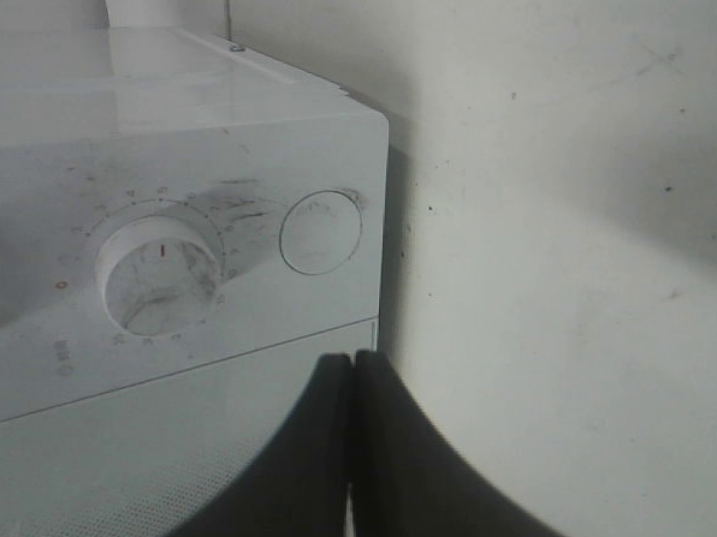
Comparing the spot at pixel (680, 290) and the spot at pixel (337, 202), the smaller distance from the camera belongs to the spot at pixel (680, 290).
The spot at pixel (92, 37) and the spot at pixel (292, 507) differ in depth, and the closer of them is the spot at pixel (292, 507).
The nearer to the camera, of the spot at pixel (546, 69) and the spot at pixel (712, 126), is the spot at pixel (712, 126).
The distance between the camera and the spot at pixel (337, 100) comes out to 23.8 cm.
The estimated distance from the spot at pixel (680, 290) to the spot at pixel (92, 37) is 35.7 cm.
